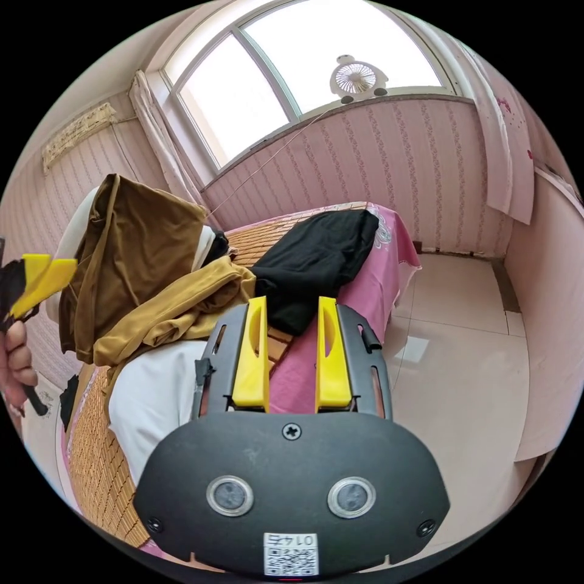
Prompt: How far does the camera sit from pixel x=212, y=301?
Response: 35.1 cm

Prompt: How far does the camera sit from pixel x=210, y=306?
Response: 34.8 cm

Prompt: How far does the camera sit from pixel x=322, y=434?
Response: 4.2 cm

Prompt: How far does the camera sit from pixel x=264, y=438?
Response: 4.2 cm

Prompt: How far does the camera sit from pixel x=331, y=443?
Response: 4.0 cm

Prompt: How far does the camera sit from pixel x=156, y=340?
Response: 25.4 cm

